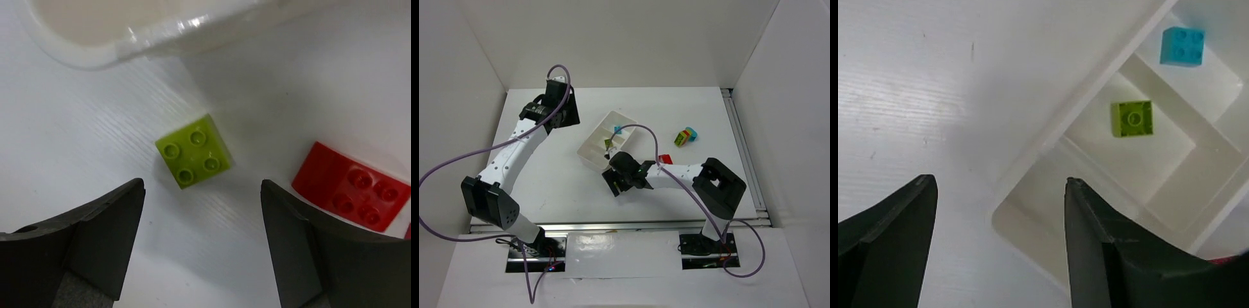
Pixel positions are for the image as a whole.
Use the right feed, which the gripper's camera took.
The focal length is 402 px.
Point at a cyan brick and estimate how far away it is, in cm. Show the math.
Location: (1182, 46)
Edges: (1161, 45), (1202, 48)
Span in pixels = sqrt((1202 - 1161)**2 + (48 - 45)**2) = 41 px
Real span ~ 3.6 cm
Depth = focal length * real span / span in pixels = 402 * 3.6 / 41 = 35.3 cm
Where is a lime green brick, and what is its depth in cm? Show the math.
Location: (1132, 118)
Edges: (1110, 120), (1152, 118)
Span in pixels = sqrt((1152 - 1110)**2 + (120 - 118)**2) = 42 px
Real span ~ 3.8 cm
Depth = focal length * real span / span in pixels = 402 * 3.8 / 42 = 36.4 cm
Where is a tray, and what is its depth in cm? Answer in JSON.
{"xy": [1093, 86], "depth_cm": 28.6}
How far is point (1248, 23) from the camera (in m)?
0.322
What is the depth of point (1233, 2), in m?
0.315
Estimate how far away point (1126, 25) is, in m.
0.377
